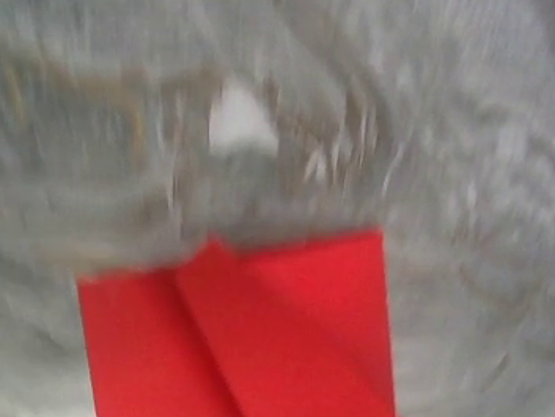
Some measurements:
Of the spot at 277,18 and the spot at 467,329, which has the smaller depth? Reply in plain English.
The spot at 277,18, I think.
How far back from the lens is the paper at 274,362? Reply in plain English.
It's roughly 15.8 cm from the lens.
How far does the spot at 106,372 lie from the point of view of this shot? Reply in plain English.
Roughly 13.4 cm.
